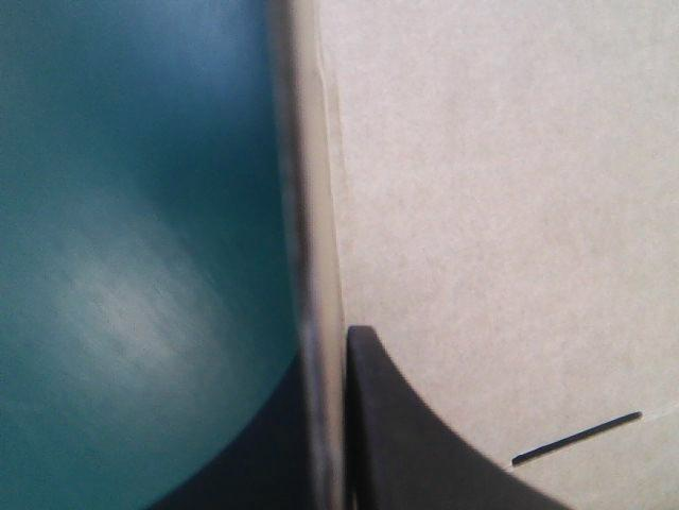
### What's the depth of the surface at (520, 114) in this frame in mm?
191 mm

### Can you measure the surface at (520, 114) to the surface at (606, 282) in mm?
76 mm

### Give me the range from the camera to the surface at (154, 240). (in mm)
190 mm

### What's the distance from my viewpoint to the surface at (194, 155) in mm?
183 mm

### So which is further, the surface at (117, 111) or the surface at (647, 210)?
the surface at (647, 210)

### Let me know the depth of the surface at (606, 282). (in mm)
208 mm

